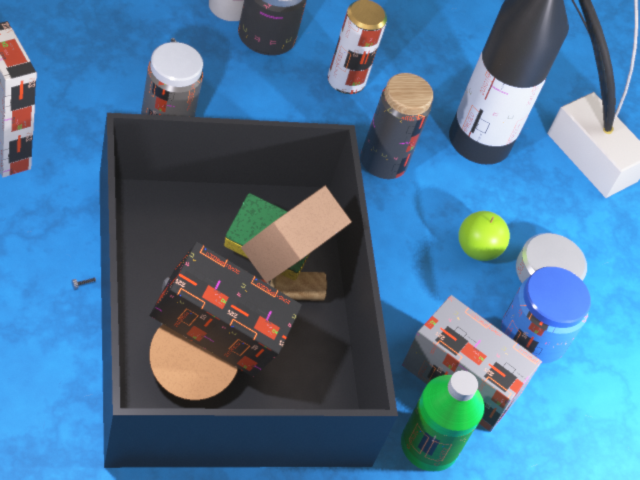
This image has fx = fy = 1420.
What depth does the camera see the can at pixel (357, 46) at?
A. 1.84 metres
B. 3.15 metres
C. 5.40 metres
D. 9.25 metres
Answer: A
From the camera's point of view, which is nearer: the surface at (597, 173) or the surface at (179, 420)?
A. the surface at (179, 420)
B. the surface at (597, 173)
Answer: A
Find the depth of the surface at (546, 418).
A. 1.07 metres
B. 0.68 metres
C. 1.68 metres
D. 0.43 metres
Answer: C
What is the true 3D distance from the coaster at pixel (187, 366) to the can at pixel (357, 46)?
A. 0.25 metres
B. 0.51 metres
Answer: B
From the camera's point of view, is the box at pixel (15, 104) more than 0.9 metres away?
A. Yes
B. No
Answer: A
